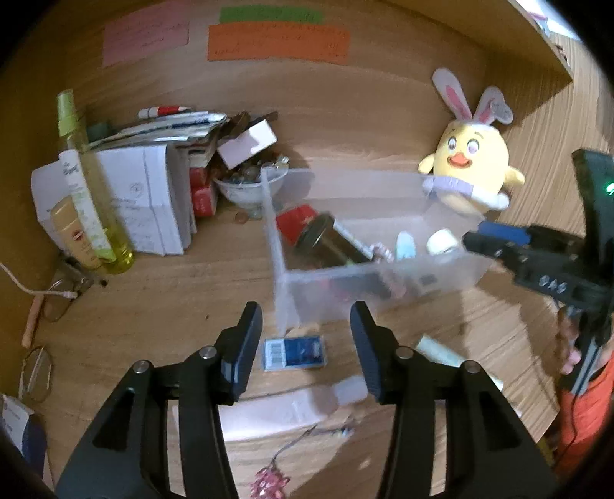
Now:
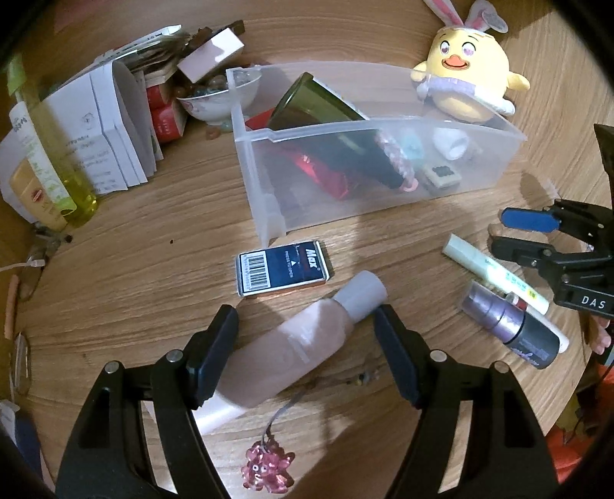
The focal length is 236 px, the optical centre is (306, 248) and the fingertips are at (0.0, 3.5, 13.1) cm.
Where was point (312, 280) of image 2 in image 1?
[314, 363]
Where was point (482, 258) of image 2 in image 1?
[446, 353]
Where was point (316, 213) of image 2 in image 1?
[322, 313]
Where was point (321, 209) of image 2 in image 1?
[326, 310]
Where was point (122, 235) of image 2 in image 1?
[158, 298]
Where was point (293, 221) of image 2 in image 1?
[306, 320]
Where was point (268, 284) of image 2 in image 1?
[284, 364]
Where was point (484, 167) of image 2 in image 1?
[466, 271]
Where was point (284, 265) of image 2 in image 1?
[296, 352]
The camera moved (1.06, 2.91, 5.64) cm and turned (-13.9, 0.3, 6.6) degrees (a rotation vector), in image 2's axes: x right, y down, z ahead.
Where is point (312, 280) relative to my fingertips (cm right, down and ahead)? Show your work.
In image 1: (314, 363)
Lens distortion: too large to triangulate
Depth by eye ~ 13.0 cm
Right of the camera = (x - centre x) * depth / focal length = (312 - 306) * 13.0 / 236 = 0.3 cm
Down from the camera = (y - centre y) * depth / focal length = (280 - 248) * 13.0 / 236 = 1.8 cm
Offset = (right, down, depth) - fingertips = (0.3, 1.8, 13.0) - (0.0, 3.5, 13.1) = (0.3, -1.7, -0.1) cm
Between the fingers? maybe
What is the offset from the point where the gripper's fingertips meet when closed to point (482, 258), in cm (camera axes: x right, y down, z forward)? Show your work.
In image 1: (446, 353)
Lens distortion: significant, but it mostly cancels in the depth
Corrected for the turn = (446, 353) rotated by (13.9, -0.3, -6.6) degrees = (443, 275)
Shift in x = 443 - 482 = -39 px
Pixels from centre = 443 - 306 = 137 px
Depth = (focal length * move right - pixels from centre * move ahead) / shift = (236 * 1.06 - 137 * 5.64) / (-39) = (250.16 - 772.68) / (-39) = -522.52 / (-39) = 13.4 cm
Right of the camera ~ 12.5 cm
Down from the camera ~ 0.7 cm
Offset = (right, down, depth) - fingertips = (12.5, 0.7, 13.4) - (0.0, 3.5, 13.1) = (12.5, -2.8, 0.3) cm
Between the fingers? no
